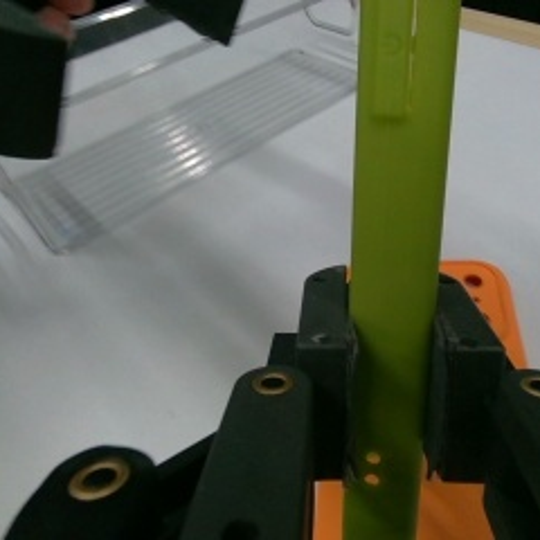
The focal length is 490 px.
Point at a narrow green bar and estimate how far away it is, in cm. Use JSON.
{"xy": [406, 104], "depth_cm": 7.3}
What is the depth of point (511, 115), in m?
0.318
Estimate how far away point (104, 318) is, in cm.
22.9
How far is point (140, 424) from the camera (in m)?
0.190
